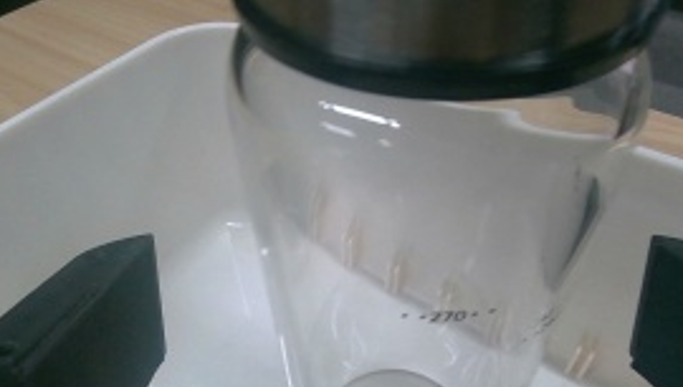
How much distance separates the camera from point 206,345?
206mm

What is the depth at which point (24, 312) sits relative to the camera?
0.07m

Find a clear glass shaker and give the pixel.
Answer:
(421, 261)

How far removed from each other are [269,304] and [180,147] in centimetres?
7.1

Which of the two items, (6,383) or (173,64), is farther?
(173,64)

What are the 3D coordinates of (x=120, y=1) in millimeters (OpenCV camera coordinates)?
(-175, -151, 443)

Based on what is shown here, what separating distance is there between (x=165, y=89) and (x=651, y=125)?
252mm

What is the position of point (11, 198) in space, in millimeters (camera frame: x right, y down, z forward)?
(-99, 2, 165)

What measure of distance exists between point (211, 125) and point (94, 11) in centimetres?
27.3

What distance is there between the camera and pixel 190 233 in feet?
0.77

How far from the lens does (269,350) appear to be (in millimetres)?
203

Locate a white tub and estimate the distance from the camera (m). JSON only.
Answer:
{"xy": [64, 158], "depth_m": 0.177}

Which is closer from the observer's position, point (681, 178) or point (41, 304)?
point (41, 304)

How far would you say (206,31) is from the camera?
20.2 centimetres

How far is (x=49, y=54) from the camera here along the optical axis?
0.38 m

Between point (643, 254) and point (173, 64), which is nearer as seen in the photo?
point (643, 254)

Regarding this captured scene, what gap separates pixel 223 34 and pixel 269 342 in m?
0.12

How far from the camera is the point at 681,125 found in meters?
0.30

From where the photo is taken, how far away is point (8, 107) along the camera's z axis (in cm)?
33.5
